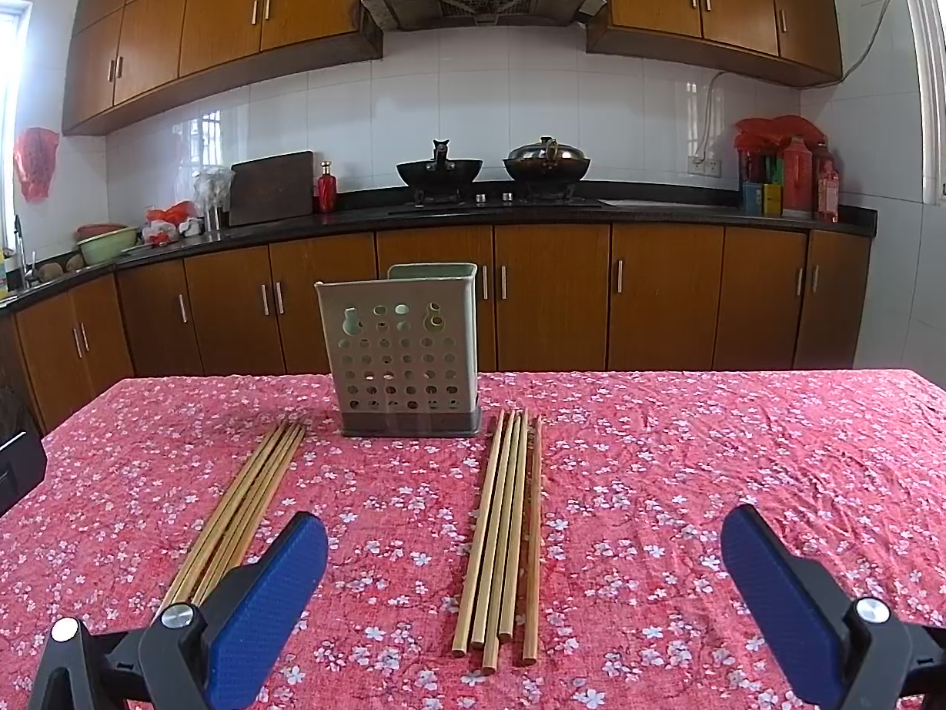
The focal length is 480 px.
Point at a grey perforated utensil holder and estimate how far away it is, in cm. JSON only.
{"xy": [400, 336], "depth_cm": 37.7}
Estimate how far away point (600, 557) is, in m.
0.27
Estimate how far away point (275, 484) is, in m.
0.33
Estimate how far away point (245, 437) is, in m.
0.40
